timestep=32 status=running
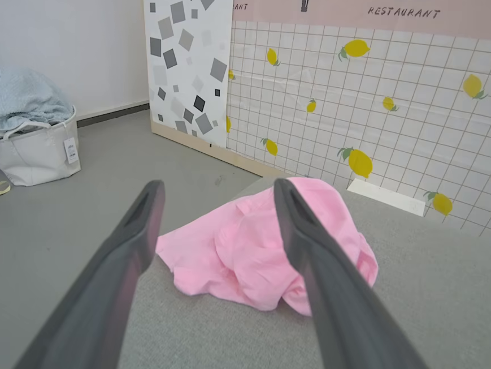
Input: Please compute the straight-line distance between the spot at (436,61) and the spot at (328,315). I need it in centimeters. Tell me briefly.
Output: It's about 90.1 centimetres.
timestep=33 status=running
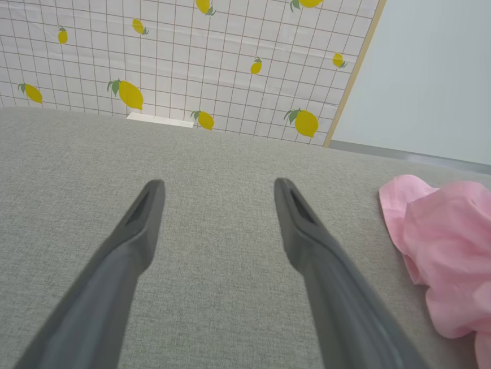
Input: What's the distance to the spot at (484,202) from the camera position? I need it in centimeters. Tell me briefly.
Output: Looks like 22.9 centimetres.
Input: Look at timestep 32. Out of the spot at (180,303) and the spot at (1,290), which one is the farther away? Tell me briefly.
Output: I think the spot at (1,290).
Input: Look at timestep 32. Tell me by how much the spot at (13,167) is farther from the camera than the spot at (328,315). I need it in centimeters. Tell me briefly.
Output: 92.7 centimetres farther.
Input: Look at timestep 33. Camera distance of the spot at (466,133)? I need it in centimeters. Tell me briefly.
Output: That's 112.8 centimetres.
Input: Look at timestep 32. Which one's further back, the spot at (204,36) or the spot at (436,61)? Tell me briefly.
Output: Farther: the spot at (204,36)
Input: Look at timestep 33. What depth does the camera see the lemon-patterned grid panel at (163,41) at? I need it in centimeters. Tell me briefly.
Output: Roughly 73.4 centimetres.
